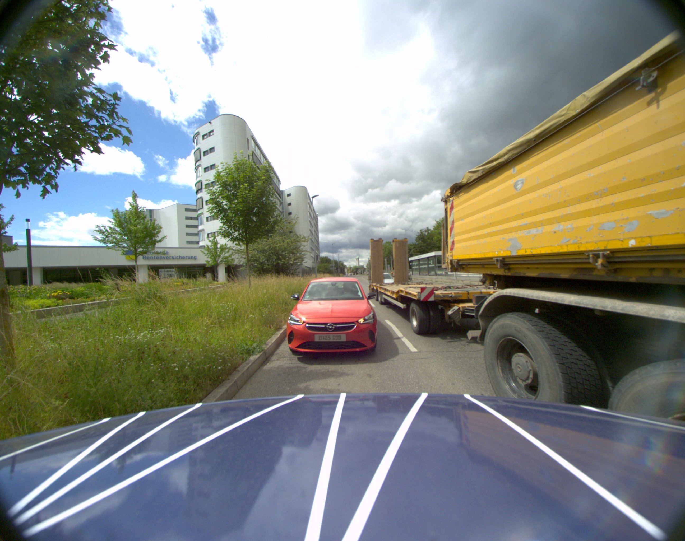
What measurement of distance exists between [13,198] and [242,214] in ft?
23.5

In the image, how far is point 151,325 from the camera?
5235 millimetres

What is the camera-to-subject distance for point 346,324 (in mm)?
4137

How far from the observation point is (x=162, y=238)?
56.0ft

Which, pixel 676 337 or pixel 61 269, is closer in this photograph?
pixel 676 337

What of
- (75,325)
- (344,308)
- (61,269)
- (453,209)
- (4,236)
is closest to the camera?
(453,209)

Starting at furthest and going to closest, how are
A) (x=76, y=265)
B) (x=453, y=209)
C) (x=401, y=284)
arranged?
(x=76, y=265) → (x=401, y=284) → (x=453, y=209)

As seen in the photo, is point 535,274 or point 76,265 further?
point 76,265

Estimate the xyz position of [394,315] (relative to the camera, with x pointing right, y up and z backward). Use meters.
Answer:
(1.91, -1.59, -8.99)

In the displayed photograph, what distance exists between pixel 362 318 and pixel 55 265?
42355mm

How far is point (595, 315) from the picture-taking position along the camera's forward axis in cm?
194

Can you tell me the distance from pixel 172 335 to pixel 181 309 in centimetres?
153

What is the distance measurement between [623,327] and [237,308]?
7.19 metres

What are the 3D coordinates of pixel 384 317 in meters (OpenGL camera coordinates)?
(1.45, -1.58, -8.61)

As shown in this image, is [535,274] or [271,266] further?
[271,266]

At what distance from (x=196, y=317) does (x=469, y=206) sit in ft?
20.7

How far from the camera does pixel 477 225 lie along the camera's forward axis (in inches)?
107

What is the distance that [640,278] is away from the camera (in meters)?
1.25

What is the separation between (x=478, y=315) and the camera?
2.99m

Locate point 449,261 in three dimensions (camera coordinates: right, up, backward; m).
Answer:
(1.54, 0.16, -3.51)

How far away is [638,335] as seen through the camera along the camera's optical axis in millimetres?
1402

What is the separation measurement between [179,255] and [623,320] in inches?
1662

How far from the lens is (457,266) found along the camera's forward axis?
3.24 m
